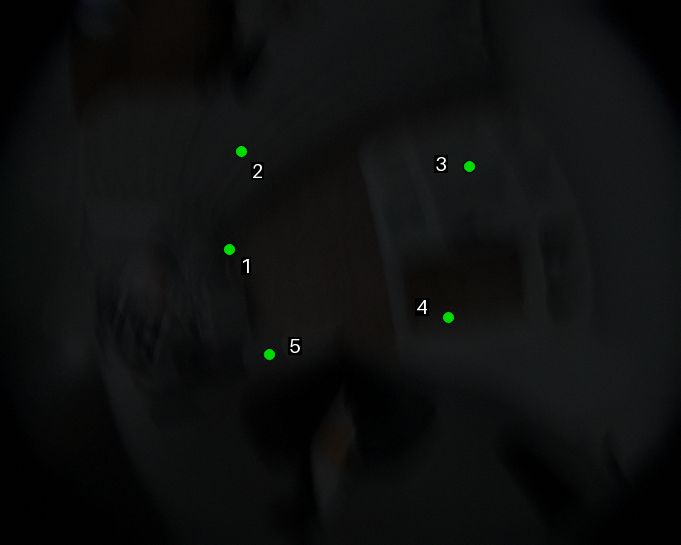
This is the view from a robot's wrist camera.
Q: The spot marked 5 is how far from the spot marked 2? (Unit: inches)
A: 93.8in
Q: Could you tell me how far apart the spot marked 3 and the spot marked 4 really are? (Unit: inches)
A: 36.9in
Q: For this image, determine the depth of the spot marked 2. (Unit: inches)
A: 60.0in
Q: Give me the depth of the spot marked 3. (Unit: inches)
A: 27.9in
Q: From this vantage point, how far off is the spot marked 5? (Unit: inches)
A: 6.5in
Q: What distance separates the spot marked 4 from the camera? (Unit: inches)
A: 34.8in
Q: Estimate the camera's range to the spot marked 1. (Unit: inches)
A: 103.9in
